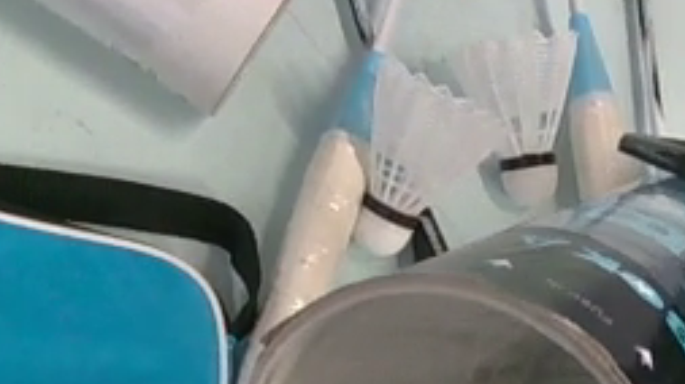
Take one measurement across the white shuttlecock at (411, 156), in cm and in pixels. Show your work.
Real size ≈ 7.8 cm
Endpoints: (363, 248), (447, 90)
Size in the image = sqrt((447 - 363)^2 + (248 - 90)^2) = 179 px
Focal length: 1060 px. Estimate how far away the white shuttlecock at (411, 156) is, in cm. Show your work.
Distance from the camera = focal length * real size / size in the image = 1060 * 7.8 / 179 = 46.2 cm
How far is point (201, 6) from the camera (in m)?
0.39
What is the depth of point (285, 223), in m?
0.45
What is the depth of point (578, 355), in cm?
14.6
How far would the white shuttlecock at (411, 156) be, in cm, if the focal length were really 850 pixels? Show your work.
Distance from the camera = focal length * real size / size in the image = 850 * 7.8 / 179 = 37.0 cm
